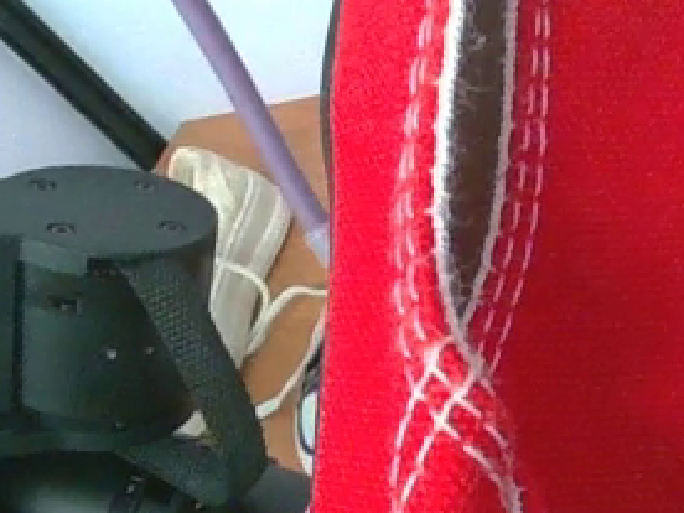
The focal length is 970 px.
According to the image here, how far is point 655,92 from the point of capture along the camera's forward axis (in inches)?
4.27

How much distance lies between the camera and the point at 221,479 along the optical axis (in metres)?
0.271

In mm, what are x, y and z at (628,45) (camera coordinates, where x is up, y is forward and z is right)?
(24, 107, 32)

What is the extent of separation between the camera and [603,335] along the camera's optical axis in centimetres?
10.2

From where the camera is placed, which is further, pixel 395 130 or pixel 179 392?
pixel 179 392

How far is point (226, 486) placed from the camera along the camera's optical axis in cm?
27.0

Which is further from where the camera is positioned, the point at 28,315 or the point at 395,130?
the point at 28,315

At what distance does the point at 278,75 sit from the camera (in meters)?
0.875

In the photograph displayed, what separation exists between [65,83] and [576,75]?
0.901m

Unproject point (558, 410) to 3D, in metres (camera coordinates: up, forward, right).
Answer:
(-0.016, 0.099, 0.023)

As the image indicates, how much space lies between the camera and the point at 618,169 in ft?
0.345

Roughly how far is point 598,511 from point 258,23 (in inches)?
30.06

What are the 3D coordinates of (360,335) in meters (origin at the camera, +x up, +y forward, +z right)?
(-0.008, 0.096, 0.002)

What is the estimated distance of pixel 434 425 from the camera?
80mm

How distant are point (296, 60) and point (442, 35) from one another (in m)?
0.774

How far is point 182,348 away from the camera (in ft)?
0.844

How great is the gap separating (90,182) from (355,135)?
0.616 ft

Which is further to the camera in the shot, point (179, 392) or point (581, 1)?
point (179, 392)

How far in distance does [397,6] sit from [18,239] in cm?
17.0

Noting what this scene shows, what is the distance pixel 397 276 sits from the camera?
89 mm
